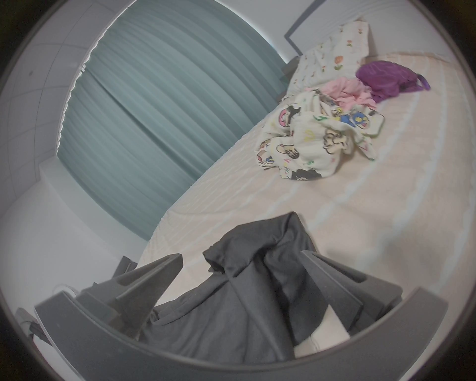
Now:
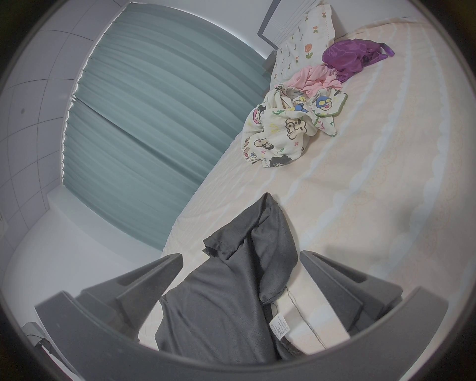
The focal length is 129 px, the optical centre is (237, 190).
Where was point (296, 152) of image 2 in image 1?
[328, 169]
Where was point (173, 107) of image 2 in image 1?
[183, 94]
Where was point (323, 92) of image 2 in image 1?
[359, 108]
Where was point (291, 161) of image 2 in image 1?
[320, 178]
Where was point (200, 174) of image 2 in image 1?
[198, 169]
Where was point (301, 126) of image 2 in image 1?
[342, 141]
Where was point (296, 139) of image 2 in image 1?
[334, 155]
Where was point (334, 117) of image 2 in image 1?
[372, 138]
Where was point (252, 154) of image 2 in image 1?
[268, 159]
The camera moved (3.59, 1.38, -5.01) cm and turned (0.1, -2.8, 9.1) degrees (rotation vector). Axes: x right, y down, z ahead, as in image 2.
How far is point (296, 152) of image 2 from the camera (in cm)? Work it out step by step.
Match in image 1: (328, 169)
Lens distortion: too large to triangulate
Depth by eye: about 21.4 cm
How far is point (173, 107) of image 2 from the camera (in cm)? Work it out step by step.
Match in image 1: (183, 94)
Lens distortion: too large to triangulate
Depth by eye: about 114.6 cm
